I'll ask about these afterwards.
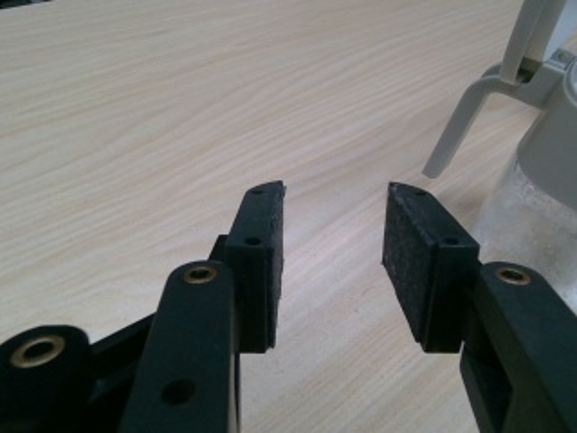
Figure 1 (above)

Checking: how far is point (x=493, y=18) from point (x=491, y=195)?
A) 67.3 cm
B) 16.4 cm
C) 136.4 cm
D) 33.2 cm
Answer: D) 33.2 cm
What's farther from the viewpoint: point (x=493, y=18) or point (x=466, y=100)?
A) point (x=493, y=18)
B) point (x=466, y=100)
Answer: A) point (x=493, y=18)
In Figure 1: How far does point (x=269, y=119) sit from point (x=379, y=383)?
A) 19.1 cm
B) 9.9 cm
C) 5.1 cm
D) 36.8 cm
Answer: A) 19.1 cm
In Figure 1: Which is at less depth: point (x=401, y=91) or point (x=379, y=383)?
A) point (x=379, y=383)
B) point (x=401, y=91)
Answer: A) point (x=379, y=383)
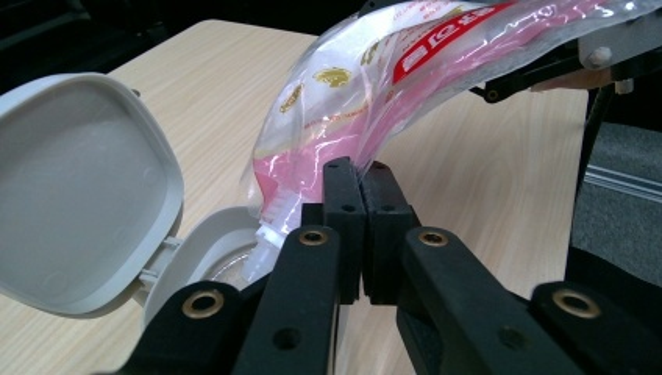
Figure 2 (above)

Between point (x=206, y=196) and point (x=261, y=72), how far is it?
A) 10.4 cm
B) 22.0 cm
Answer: B) 22.0 cm
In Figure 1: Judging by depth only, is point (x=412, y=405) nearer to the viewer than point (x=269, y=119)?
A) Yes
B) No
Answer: A) Yes
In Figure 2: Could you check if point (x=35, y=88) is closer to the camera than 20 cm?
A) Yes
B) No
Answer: A) Yes
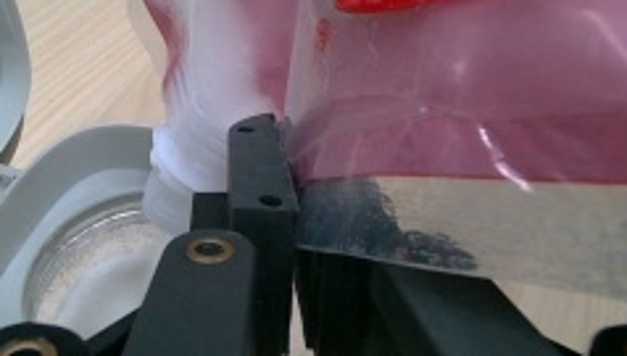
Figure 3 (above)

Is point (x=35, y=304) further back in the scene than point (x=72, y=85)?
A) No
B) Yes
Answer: A) No
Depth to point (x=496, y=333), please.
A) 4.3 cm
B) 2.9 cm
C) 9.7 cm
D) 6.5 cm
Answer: D) 6.5 cm
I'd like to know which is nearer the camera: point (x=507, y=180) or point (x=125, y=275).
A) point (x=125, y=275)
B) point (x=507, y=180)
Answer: B) point (x=507, y=180)
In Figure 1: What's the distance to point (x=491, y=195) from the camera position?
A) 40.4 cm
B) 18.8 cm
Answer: B) 18.8 cm
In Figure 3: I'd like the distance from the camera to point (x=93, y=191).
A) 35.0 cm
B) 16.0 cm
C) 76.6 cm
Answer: B) 16.0 cm
